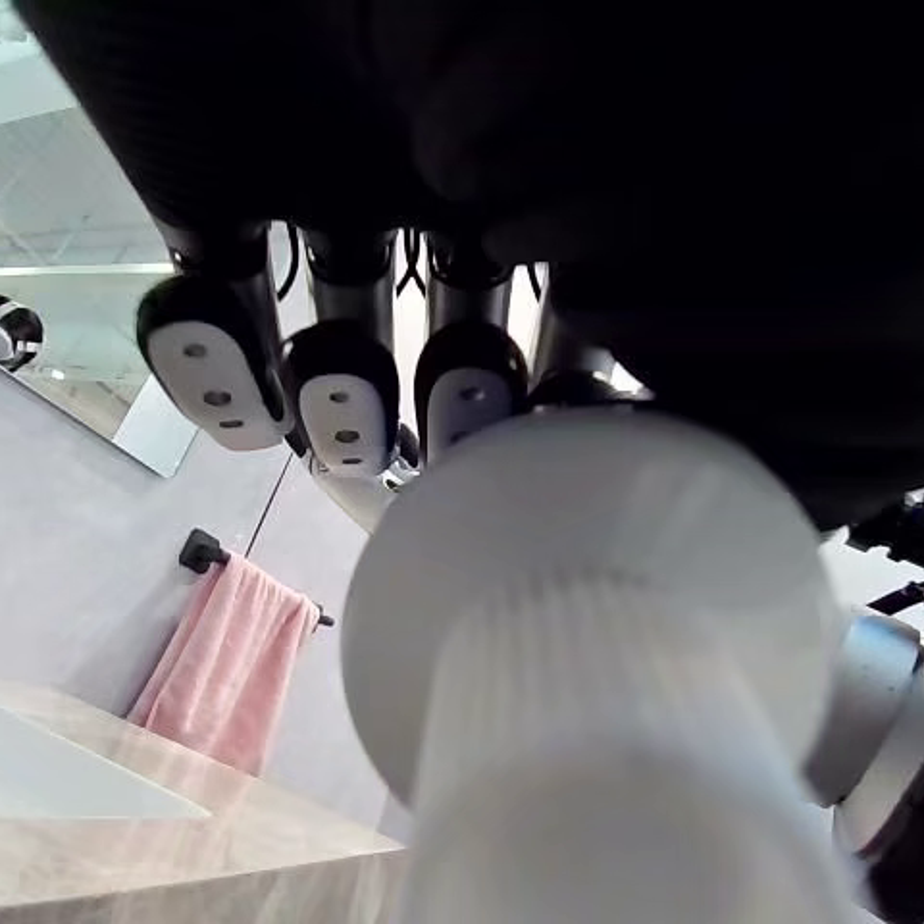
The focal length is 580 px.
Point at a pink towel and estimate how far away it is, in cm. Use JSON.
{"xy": [212, 697], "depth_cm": 81.6}
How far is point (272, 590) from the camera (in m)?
0.91
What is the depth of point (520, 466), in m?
0.07
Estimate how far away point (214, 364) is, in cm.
9.6
